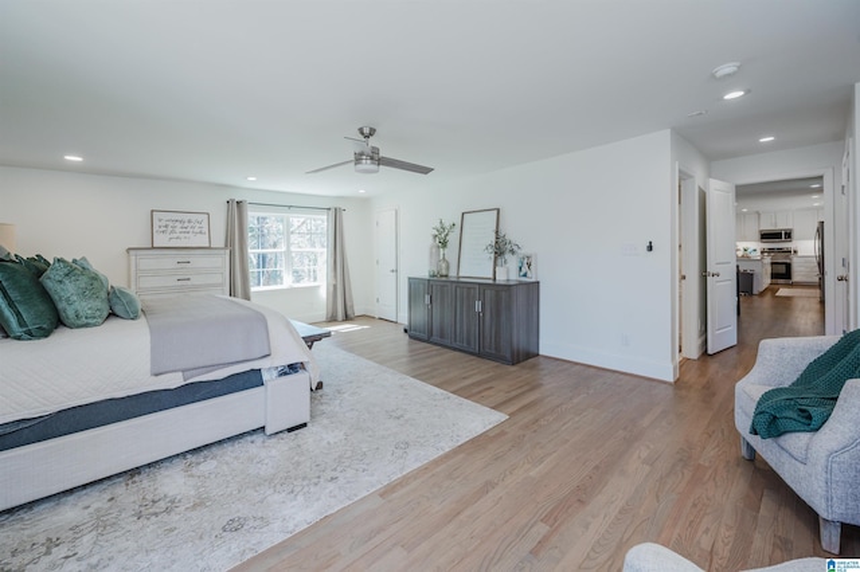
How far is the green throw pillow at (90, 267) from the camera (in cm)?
260.7
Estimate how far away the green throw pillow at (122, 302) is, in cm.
242.0
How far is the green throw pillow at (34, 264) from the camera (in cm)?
236.7
